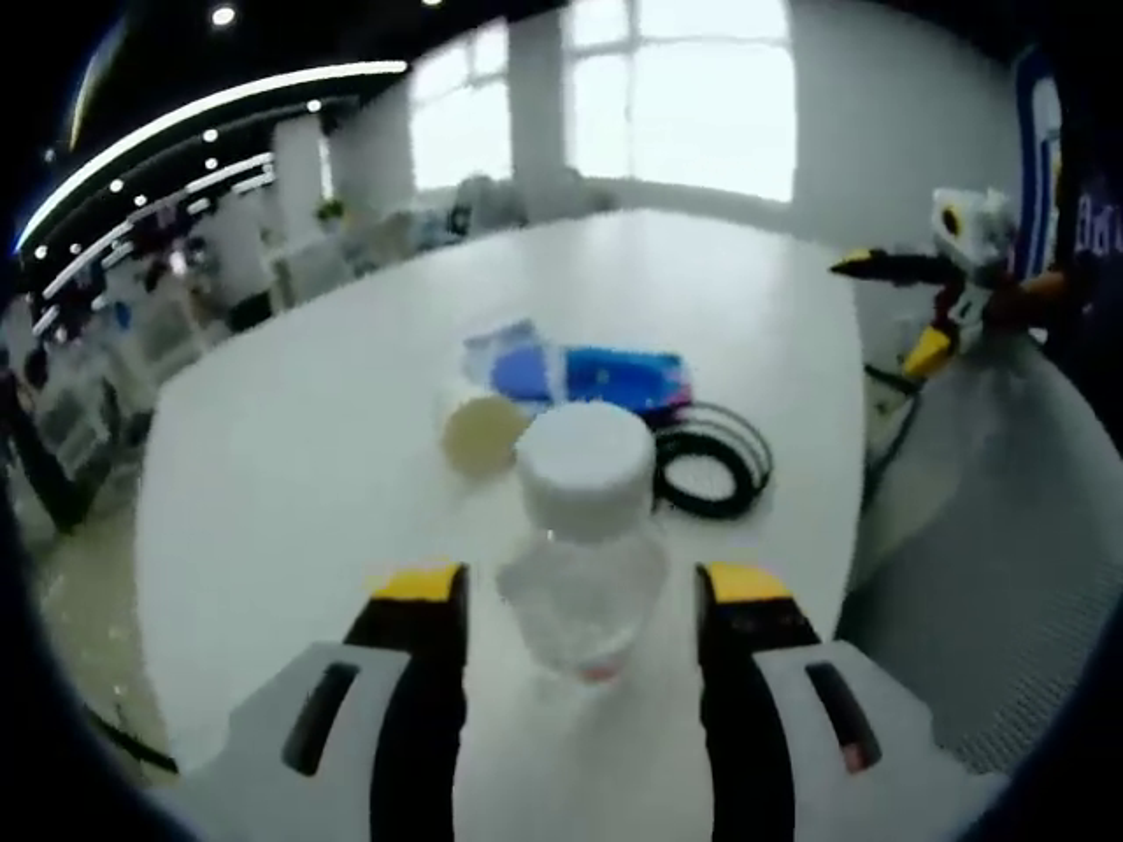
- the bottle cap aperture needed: 30 mm.
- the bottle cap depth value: 81 mm.
